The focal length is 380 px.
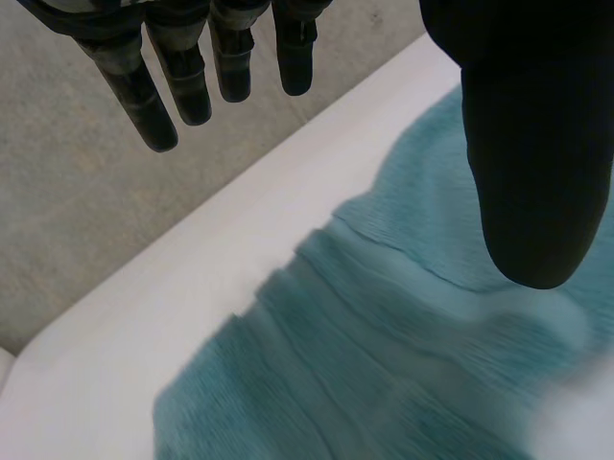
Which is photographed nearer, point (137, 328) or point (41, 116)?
point (137, 328)

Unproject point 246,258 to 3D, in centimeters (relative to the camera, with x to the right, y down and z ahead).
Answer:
(-6.4, 2.6, 39.3)

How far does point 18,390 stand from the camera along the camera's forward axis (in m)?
0.428

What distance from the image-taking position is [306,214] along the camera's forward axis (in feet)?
1.331

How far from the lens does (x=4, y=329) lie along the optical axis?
52.2cm

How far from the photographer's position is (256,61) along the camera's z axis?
58.8 centimetres

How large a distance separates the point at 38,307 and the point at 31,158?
8.31 inches

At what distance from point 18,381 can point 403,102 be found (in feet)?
1.962

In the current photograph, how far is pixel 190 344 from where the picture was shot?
0.321m

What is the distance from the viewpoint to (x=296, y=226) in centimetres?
39.3

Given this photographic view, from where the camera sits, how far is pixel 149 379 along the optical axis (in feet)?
1.013

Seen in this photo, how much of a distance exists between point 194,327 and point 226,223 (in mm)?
180

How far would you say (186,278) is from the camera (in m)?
0.426

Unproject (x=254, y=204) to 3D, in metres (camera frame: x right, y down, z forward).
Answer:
(-0.069, -0.037, 0.490)

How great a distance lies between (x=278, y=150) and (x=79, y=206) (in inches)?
11.97

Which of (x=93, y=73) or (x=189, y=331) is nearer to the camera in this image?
(x=189, y=331)

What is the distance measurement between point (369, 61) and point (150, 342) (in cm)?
58.5

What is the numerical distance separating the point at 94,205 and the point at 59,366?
226 millimetres

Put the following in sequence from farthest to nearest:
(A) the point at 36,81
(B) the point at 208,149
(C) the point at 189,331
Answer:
(B) the point at 208,149 → (A) the point at 36,81 → (C) the point at 189,331

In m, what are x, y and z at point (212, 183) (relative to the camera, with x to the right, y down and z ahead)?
(-0.153, -0.080, 0.604)

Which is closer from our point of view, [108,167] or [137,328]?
[137,328]

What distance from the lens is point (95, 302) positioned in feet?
1.699

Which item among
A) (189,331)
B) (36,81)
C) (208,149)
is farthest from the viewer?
(208,149)
